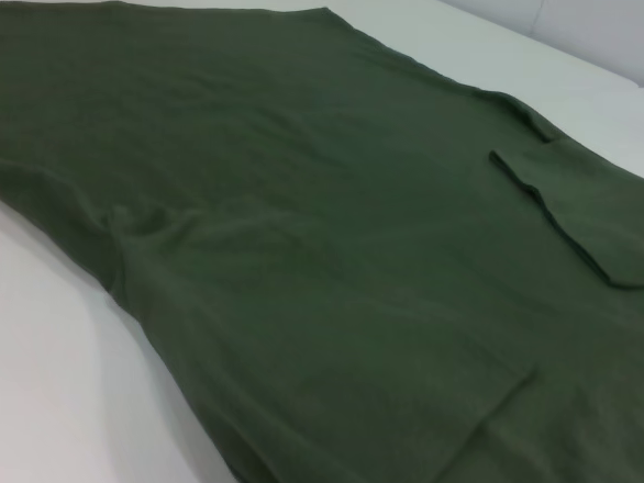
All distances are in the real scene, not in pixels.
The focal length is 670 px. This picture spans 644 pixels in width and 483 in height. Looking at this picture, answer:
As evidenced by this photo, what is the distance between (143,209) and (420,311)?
0.159 meters

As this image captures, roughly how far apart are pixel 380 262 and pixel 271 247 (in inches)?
2.39

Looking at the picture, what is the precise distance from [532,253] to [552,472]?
180mm

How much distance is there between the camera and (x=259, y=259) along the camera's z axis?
0.345m

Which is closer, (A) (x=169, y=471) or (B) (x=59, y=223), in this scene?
(A) (x=169, y=471)

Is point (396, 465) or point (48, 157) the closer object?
point (396, 465)

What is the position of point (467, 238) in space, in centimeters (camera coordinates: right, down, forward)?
(8.9, -0.2, 41.5)

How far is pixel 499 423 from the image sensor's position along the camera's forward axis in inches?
10.94

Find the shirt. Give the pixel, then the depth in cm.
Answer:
(291, 224), 38.6 cm

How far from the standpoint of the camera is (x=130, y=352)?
27.0cm

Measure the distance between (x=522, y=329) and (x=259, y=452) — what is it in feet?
0.537

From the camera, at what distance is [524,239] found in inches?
16.91

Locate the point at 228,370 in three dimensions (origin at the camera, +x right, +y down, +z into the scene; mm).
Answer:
(-38, 52, 268)

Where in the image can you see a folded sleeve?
(575, 214)

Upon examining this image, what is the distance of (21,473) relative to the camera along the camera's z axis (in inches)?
8.42

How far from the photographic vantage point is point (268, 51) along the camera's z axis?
2.217 feet

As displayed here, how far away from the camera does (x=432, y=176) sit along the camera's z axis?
1.605 feet

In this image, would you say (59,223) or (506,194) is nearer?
(59,223)

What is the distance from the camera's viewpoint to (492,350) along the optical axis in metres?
0.320
